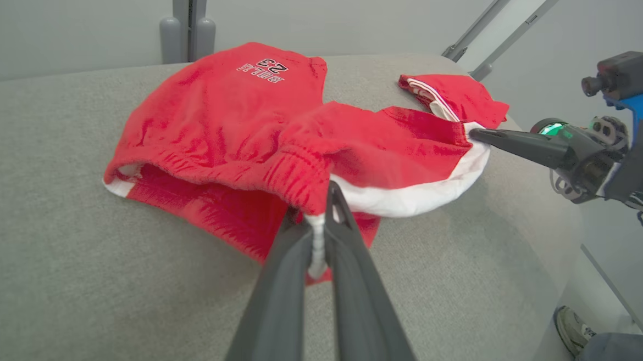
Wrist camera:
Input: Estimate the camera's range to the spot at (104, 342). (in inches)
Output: Its depth is about 6.8 inches.
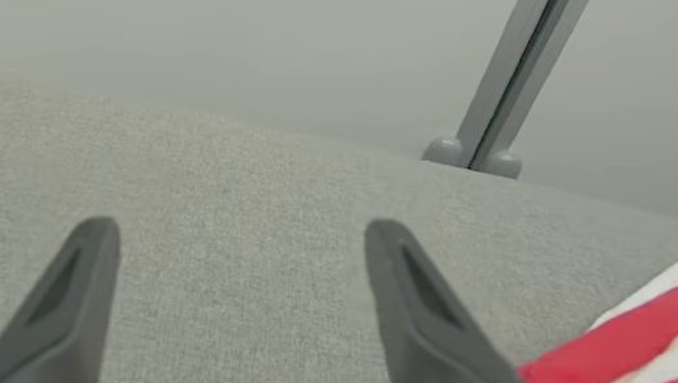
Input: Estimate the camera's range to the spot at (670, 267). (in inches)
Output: Its depth is about 15.6 inches.
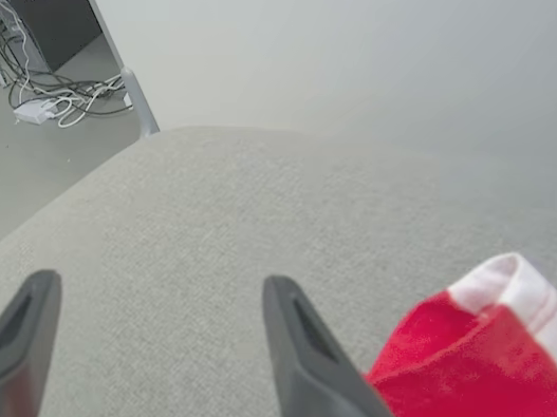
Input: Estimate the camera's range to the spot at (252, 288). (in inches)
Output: Its depth is about 12.8 inches.
